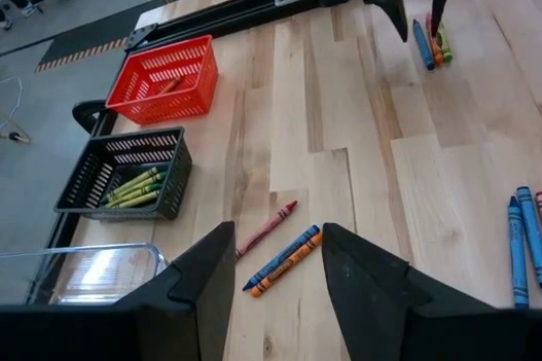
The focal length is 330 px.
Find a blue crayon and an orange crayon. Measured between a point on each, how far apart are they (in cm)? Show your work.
Blue crayon: pixel (314, 230), depth ≈ 31.8 cm
Orange crayon: pixel (304, 249), depth ≈ 31.2 cm
Difference in the image plane ≈ 1.9 cm
Depth difference = 31.8 − 31.2 = 0.6 cm
Total distance = √(difference in the image plane² + depth difference²) = √(1.9² + 0.6²) = 2.0 cm
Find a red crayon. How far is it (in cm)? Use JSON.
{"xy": [284, 212], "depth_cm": 34.1}
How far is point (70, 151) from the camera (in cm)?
208.6
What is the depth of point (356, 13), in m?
0.477
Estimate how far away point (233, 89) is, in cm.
48.4
